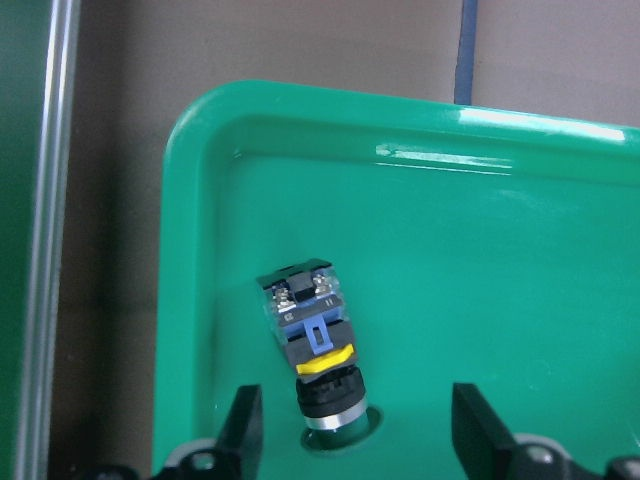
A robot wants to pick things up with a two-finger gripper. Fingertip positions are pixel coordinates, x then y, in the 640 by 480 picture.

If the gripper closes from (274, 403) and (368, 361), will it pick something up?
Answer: Yes

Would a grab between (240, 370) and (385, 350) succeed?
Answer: Yes

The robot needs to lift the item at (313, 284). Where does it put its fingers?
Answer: [[262, 381], [367, 342]]

